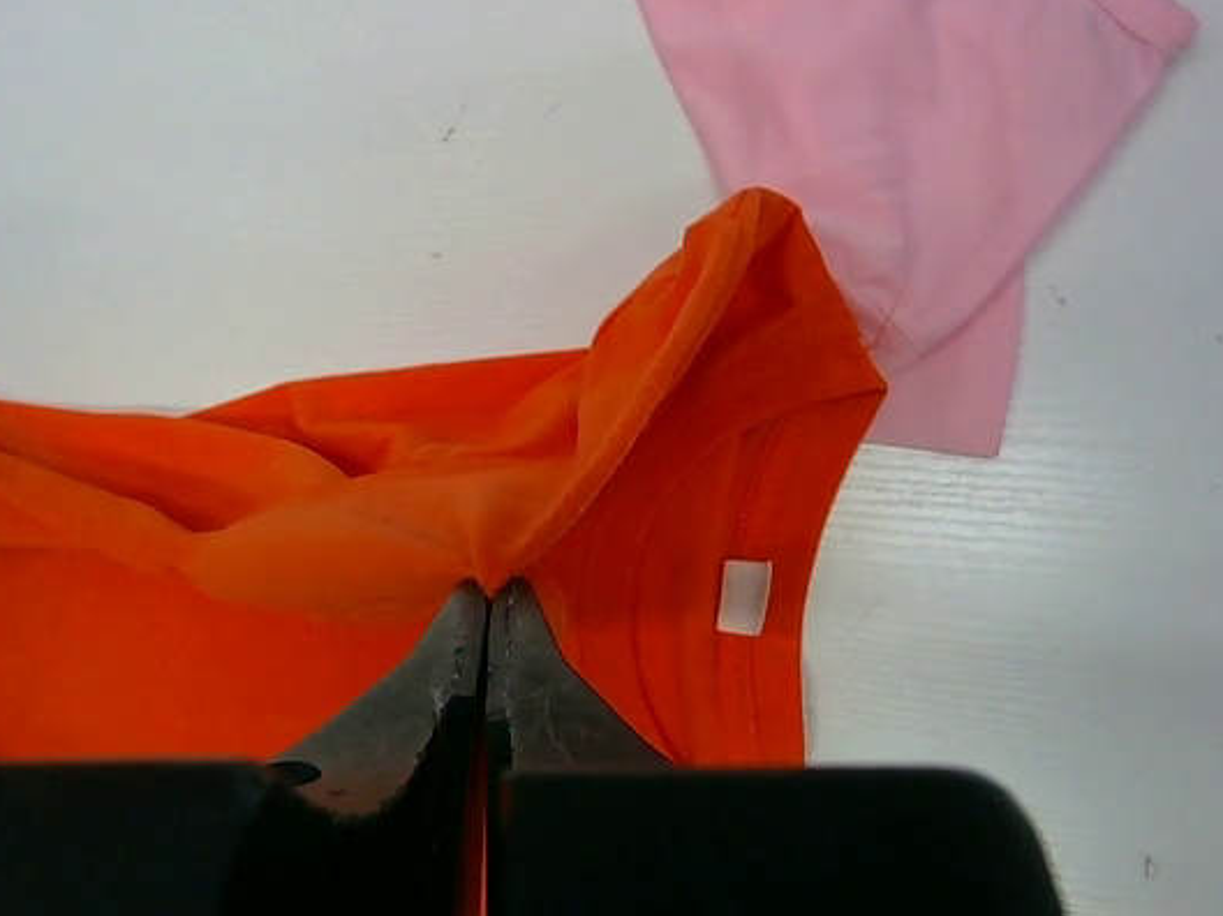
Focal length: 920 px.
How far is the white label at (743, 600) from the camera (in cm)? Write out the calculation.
Physical span ≈ 2.6 cm
Edges: (740, 635), (748, 561)
Span in the image = sqrt((748 - 740)^2 + (635 - 561)^2) = 74 px
Distance = focal length * physical span / span in the image = 920 * 2.6 / 74 = 32.3 cm
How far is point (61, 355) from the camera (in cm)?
41.3
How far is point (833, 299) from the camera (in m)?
0.314
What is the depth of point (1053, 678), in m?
0.307
